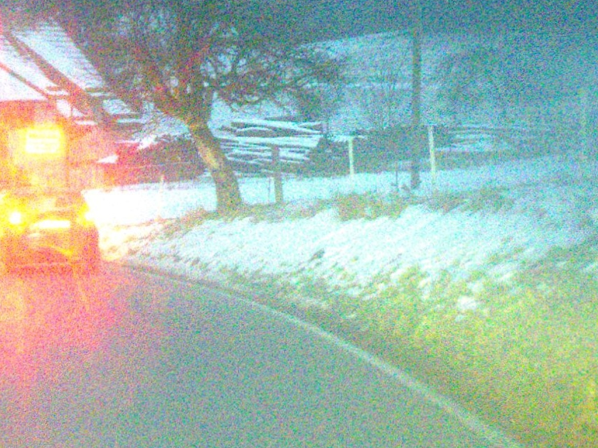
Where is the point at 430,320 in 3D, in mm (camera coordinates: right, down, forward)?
(1138, 834, 21097)

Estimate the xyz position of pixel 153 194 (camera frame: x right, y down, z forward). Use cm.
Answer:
(-359, -71, 6002)

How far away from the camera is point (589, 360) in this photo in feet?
49.1

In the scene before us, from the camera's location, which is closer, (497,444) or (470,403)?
(497,444)

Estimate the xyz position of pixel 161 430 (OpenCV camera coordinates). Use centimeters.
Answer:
(-81, 122, 1442)

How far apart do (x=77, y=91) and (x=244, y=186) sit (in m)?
11.8

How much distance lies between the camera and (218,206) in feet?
162

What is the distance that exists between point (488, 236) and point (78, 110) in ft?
115

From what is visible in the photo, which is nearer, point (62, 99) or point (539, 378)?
point (539, 378)

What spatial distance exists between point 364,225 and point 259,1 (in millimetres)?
13899

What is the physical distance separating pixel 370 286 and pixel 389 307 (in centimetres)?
294

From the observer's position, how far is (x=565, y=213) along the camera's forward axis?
77.5ft

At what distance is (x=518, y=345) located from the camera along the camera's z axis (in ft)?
57.2

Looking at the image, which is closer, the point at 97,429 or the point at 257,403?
the point at 97,429

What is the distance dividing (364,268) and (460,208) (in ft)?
6.93

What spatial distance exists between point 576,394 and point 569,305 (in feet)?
9.29

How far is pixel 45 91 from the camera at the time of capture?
59.8m

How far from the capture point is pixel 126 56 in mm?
59950

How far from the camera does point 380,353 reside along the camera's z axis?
20597 millimetres

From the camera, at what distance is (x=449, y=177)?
3334cm

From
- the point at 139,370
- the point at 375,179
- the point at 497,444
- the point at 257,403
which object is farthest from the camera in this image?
the point at 375,179

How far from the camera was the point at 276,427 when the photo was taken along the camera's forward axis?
1453 centimetres

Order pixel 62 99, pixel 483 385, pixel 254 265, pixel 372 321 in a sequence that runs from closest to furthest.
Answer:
pixel 483 385 → pixel 372 321 → pixel 254 265 → pixel 62 99
